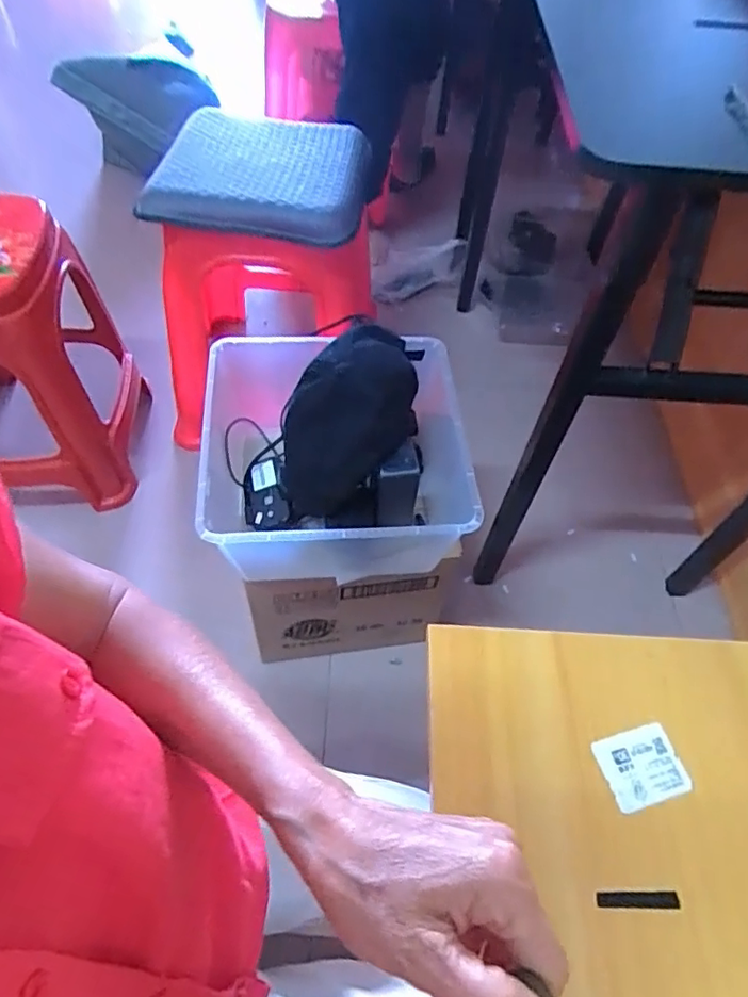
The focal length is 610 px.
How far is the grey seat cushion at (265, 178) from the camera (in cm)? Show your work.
Opposite edges: (147, 179), (364, 212)
Actual size ≈ 33.9 cm
Size in pixels = √((364 − 147)² + (212 − 179)²) = 219 px
Depth = focal length × actual size ÷ size in pixels = 610 × 33.9 ÷ 219 = 94.4 cm
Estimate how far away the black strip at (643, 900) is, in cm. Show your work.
Opposite edges: (595, 900), (679, 900)
Actual size ≈ 5.5 cm
Size in pixels = 679 − 595 = 84 px
Depth = focal length × actual size ÷ size in pixels = 610 × 5.5 ÷ 84 = 39.9 cm
